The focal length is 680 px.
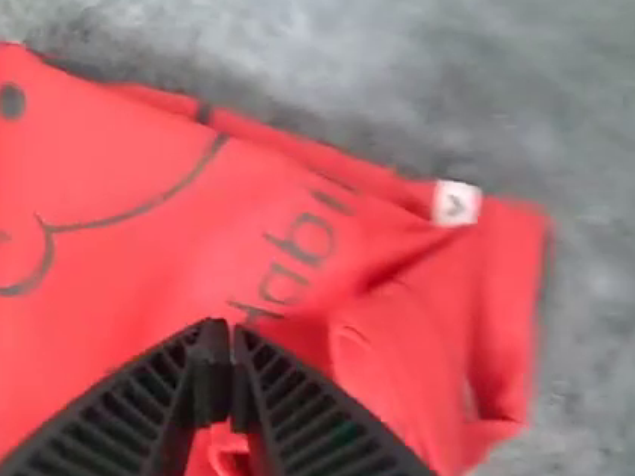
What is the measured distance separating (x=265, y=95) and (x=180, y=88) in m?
0.024

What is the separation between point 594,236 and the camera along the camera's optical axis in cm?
20.1

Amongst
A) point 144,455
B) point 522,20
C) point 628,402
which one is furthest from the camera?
point 628,402

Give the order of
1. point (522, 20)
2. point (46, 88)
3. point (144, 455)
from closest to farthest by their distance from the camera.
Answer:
1. point (144, 455)
2. point (46, 88)
3. point (522, 20)

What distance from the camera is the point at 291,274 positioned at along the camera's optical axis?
0.561 ft

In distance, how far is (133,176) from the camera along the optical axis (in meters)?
0.164

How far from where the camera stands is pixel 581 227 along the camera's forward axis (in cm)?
20.0

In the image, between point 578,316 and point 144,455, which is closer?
point 144,455

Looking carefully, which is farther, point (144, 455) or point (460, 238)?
point (460, 238)

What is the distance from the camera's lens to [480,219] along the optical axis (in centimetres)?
17.9

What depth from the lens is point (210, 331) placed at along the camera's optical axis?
128 millimetres

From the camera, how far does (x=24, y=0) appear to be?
0.593 ft

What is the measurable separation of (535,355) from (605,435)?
3.4 centimetres

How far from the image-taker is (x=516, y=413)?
183 millimetres

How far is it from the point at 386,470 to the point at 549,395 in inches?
5.23

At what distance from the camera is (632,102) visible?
0.633 feet

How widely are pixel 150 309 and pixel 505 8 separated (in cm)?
12.4

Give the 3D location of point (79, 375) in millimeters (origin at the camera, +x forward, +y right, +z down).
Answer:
(173, -62, 36)

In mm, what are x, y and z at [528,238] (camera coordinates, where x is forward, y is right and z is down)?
(183, 55, 0)

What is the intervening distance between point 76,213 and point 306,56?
0.075 metres

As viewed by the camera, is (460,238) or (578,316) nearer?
(460,238)

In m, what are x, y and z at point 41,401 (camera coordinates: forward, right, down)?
(0.174, -0.072, 0.042)

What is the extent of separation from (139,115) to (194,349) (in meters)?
0.068
